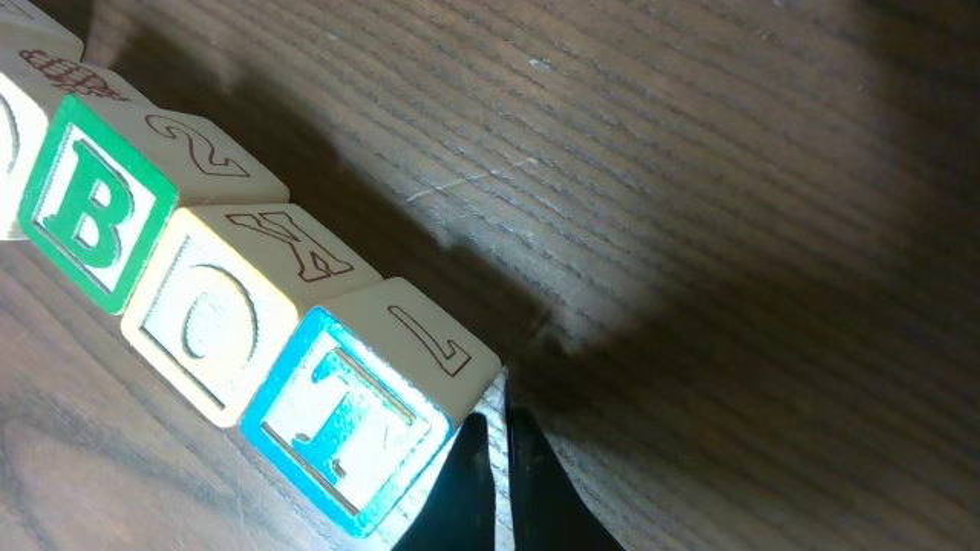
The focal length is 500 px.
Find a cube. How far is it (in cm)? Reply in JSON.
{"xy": [383, 374], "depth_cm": 7.8}
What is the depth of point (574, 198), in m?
0.094
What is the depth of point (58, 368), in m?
0.141
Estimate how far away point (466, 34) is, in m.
0.096
